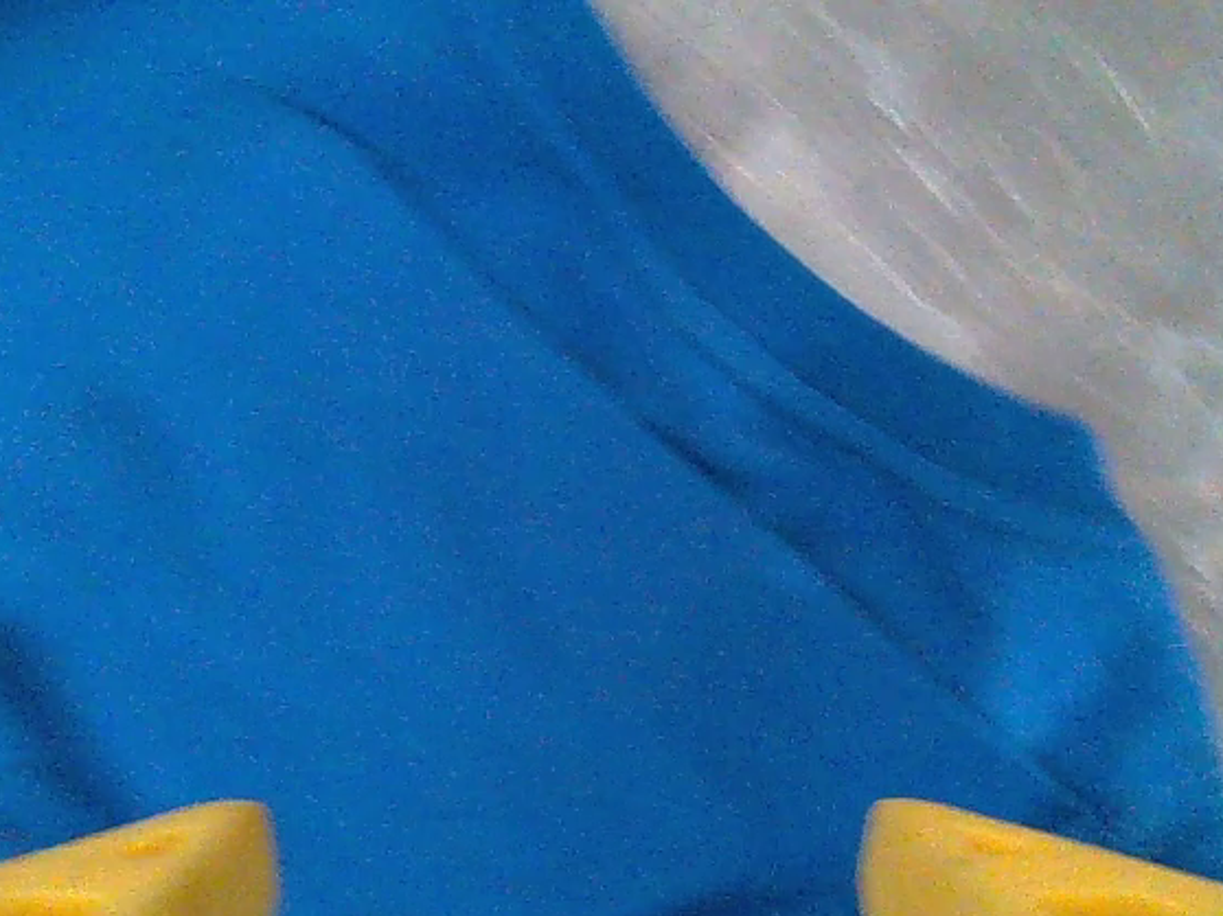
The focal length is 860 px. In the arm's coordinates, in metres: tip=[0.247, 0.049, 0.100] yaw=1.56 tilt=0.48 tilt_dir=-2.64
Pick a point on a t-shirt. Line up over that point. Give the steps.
T-shirt: pixel (404, 507)
Spot straight below the gripper: (666, 679)
Gap right in the image ≈ -0.054 m
Gap up in the image ≈ 0.034 m
Image right, in the arm's axes = (cos(yaw), sin(yaw)) = (cos(1.56), sin(1.56)) = (0.011, 1.000)
Image up, in the arm's axes = (-sin(yaw), cos(yaw)) = (-1.000, 0.011)
Move = gap right * image right + gap up * image up = -0.054 * (0.011, 1.000) + 0.034 * (-1.000, 0.011) = (-0.035, -0.054) m
New position = tip + move = (0.247, 0.049) + (-0.035, -0.054) = (0.212, -0.005) m
Length of the move = sqrt((-0.035)^2 + (-0.054)^2) = 0.064 m
Lined up before moving (within 0.02 m)? 0.064 >= 0.02, so no
